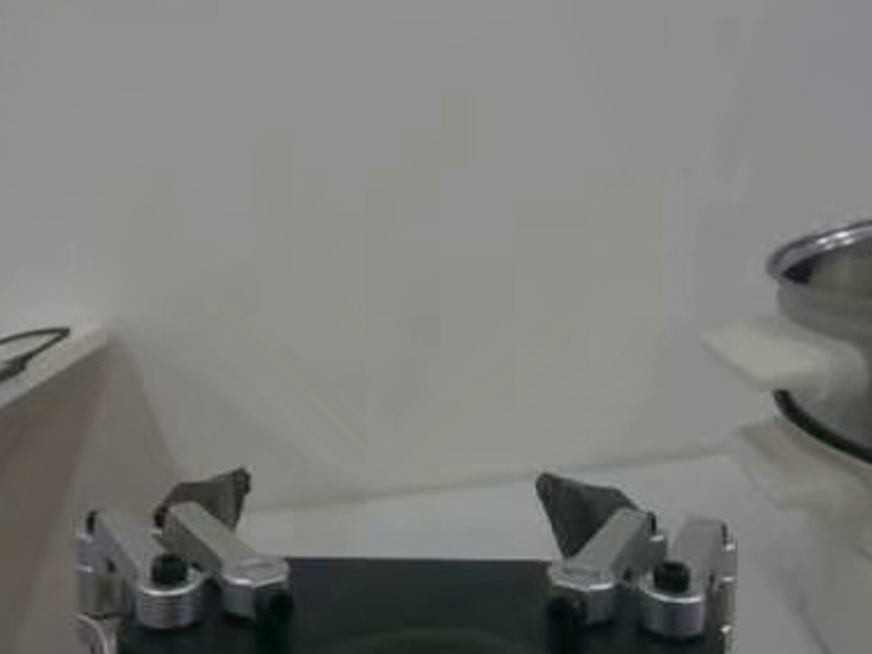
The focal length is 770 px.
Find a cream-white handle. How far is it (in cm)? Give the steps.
Pixel: (780, 358)
Edge pixels: (713, 331), (862, 389)
Size in pixels = sqrt((862 - 713)^2 + (389 - 331)^2) = 160 px
Actual size: about 7.8 cm
Distance from the camera = focal length * actual size / size in pixels = 770 * 7.8 / 160 = 37.5 cm
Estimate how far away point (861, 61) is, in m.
0.606
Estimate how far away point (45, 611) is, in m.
0.792
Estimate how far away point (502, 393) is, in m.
0.691
